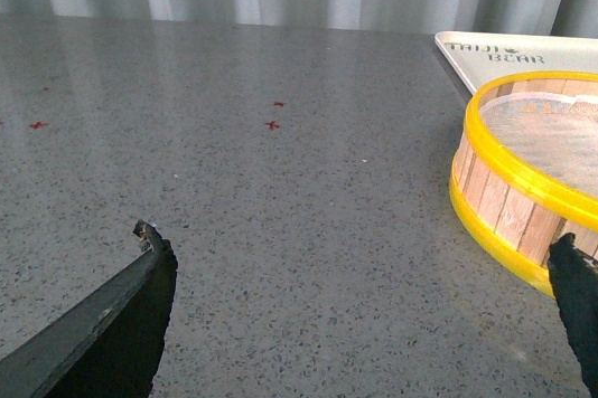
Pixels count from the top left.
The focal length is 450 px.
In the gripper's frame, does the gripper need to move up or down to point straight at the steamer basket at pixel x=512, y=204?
down
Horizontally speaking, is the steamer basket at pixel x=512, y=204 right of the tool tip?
yes
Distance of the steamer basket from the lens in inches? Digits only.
9.8
